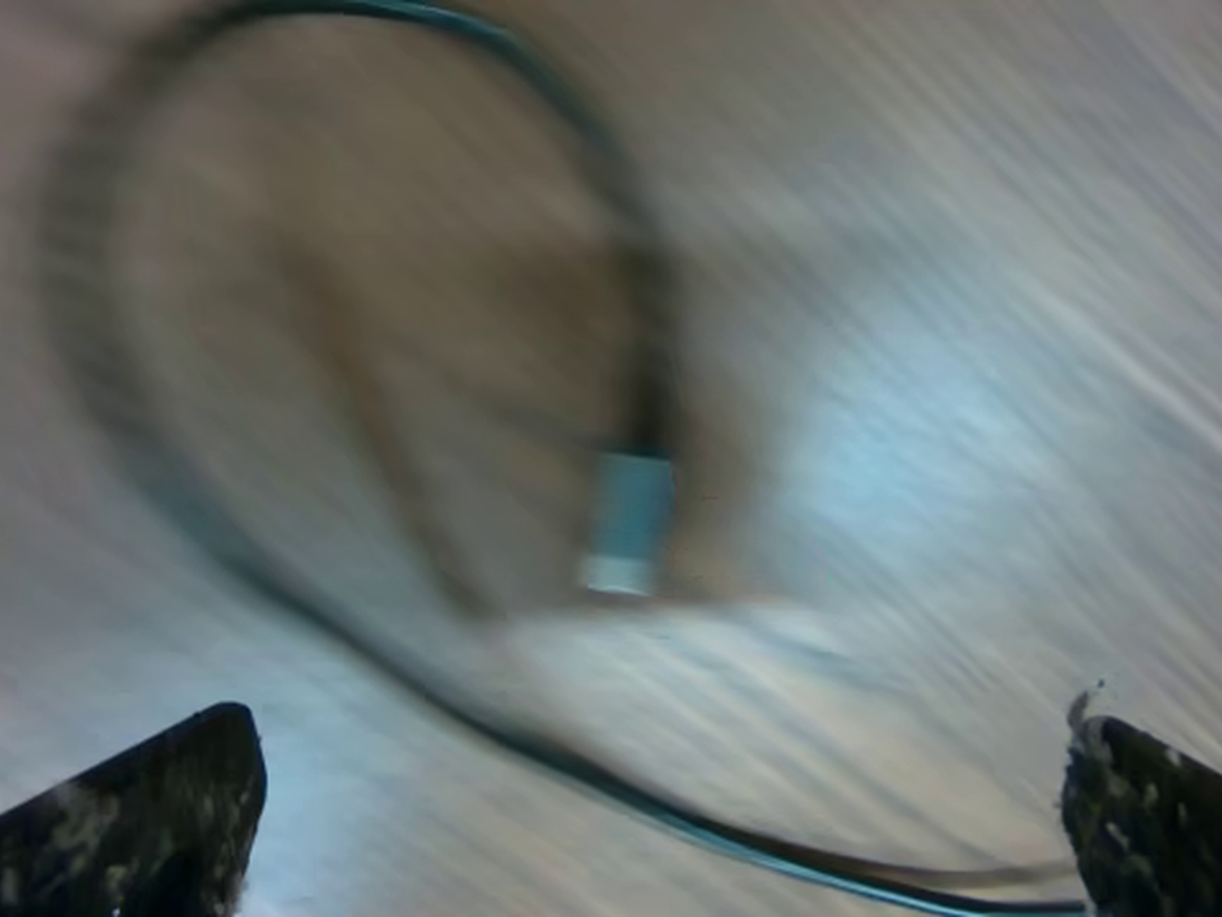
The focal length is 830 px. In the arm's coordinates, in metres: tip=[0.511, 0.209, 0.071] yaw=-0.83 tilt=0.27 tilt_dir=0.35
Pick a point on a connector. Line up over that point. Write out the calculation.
Connector: pixel (637, 475)
Spot straight below the gripper: (628, 552)
Gap right in the picture ≈ 0.002 m
Gap up in the picture ≈ 0.016 m
Picture right, in the arm's axes = (cos(yaw), sin(yaw)) = (cos(-0.83), sin(-0.83)) = (0.675, -0.738)
Picture up, in the arm's axes = (-sin(yaw), cos(yaw)) = (0.738, 0.675)
Move = gap right * picture right + gap up * picture up = 0.002 * (0.675, -0.738) + 0.016 * (0.738, 0.675) = (0.013, 0.009) m
New position = tip + move = (0.511, 0.209) + (0.013, 0.009) = (0.524, 0.218) m
Distance to move = sqrt(0.013^2 + 0.009^2) = 0.016 m
Lined up before moving (within 0.02 m)? 0.016 < 0.02, so yes
